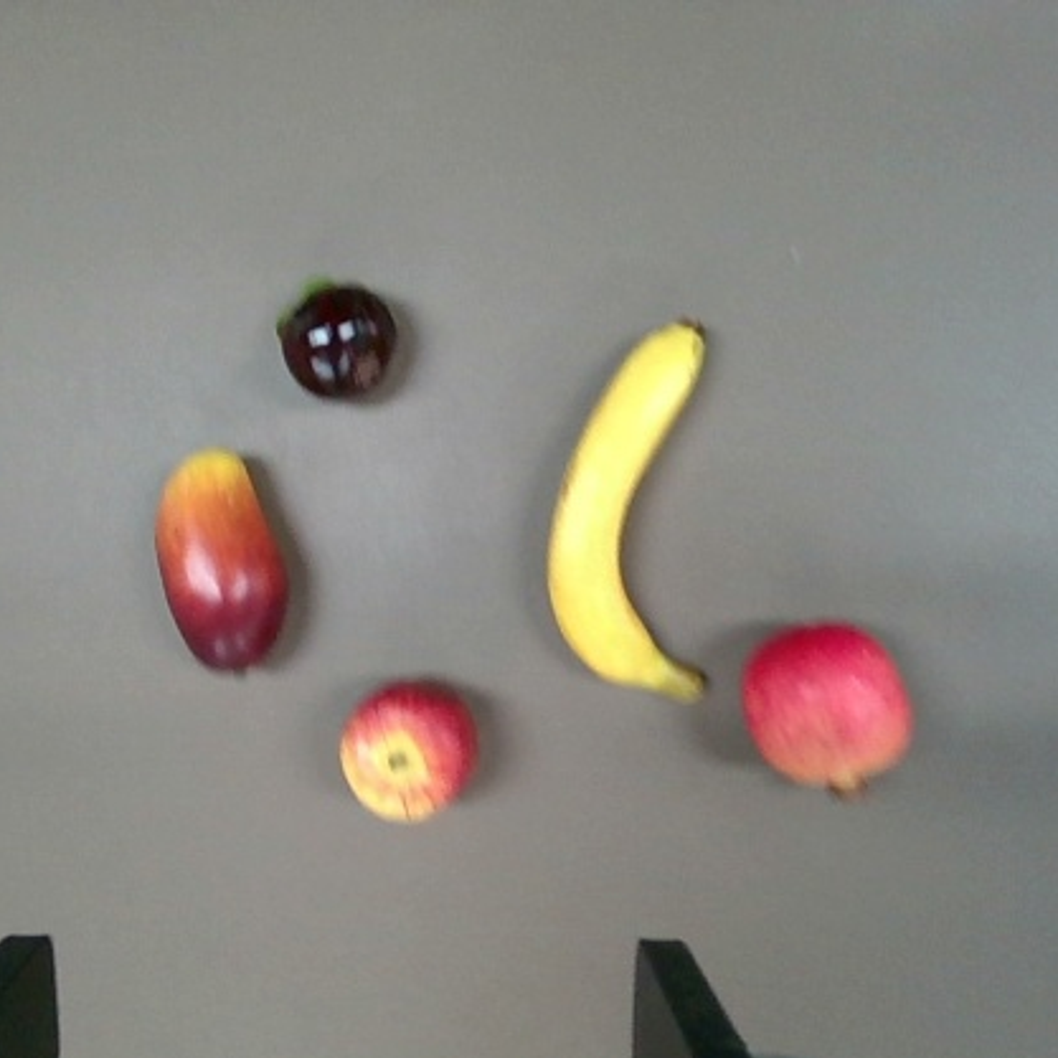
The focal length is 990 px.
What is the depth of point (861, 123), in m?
0.48
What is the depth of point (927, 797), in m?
0.51
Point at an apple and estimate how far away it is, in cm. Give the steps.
Location: (409, 754)
Edges: (338, 752), (478, 752)
Span in the image = 478 - 338 = 140 px
Physical span ≈ 7.2 cm
Distance = focal length · physical span / span in the image = 990 · 7.2 / 140 = 50.9 cm
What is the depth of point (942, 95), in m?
0.47
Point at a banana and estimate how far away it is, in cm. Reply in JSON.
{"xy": [615, 511], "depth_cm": 49.7}
